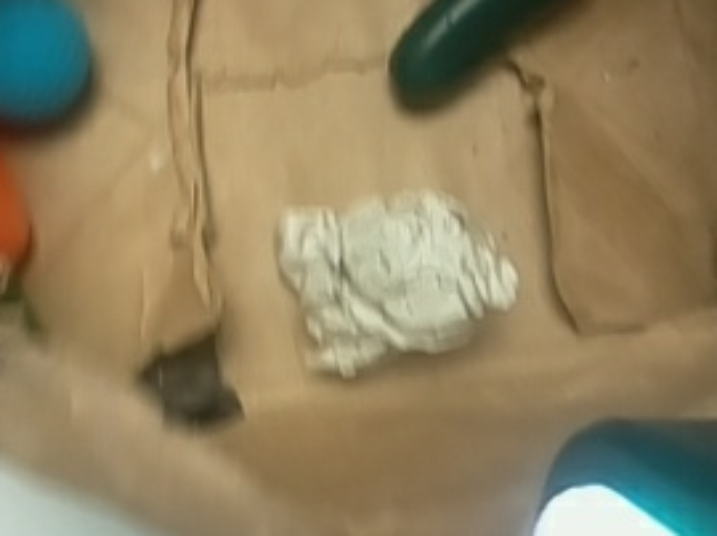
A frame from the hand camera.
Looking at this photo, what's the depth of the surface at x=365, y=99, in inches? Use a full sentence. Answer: The estimated depth of the surface at x=365, y=99 from the camera is 10.6 inches.
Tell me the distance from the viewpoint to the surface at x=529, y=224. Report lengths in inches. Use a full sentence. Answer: The surface at x=529, y=224 has a depth from the camera of 10.8 inches.
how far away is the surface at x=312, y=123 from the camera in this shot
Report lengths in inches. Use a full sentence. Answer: Relative to the camera, the surface at x=312, y=123 sits at a depth of 10.5 inches.
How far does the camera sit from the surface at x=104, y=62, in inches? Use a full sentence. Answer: From where the picture was taken, the surface at x=104, y=62 is about 10.2 inches away.
